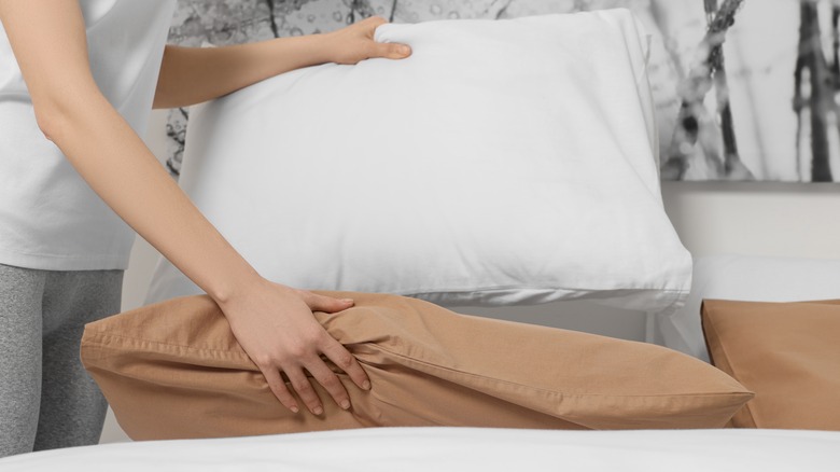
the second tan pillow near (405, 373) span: 0.64 m.
